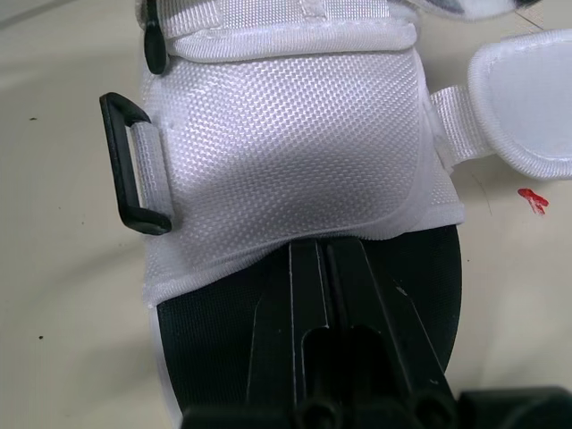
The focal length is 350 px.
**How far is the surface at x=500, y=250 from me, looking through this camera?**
13.6 cm

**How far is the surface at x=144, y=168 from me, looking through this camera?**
8.0 cm

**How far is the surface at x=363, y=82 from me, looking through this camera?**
9.2 cm

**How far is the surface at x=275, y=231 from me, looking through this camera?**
8.5 cm

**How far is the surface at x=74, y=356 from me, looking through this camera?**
9.7 cm

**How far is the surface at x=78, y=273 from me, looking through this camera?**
10.9 cm

